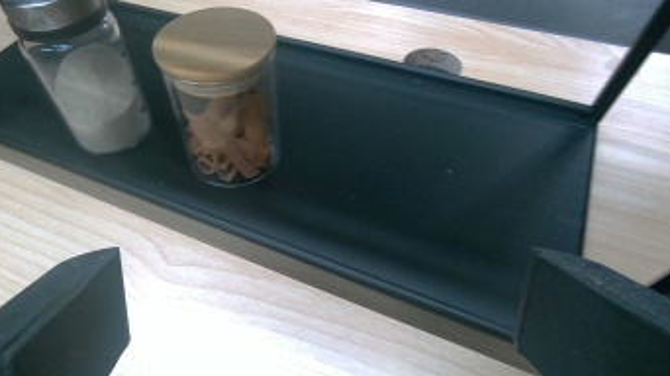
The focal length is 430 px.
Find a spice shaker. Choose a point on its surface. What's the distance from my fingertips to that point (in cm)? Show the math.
Where the fingertips would meet: at (317, 259), depth: about 11.2 cm
Spice shaker: at (71, 44), depth: about 23.4 cm
Ahead = object depth - fingertip depth = 23.4 - 11.2 = 12.2 cm
Right of the fingertips: about -12.6 cm
Down from the fingertips: about -11.2 cm
Total distance = sqrt(ahead^2 + right^2 + down^2) = sqrt(12.2^2 + (-12.6)^2 + (-11.2)^2) = 20.8 cm
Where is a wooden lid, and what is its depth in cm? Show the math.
Position in the image: (212, 46)
Edge pixels: (153, 45), (273, 45)
Apparent size = 273 - 153 = 120 px
Physical size: about 6.4 cm
Distance = focal length * physical size / apparent size = 430 * 6.4 / 120 = 22.9 cm
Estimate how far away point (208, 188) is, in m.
0.28
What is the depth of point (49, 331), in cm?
6.5
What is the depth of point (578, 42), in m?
0.36
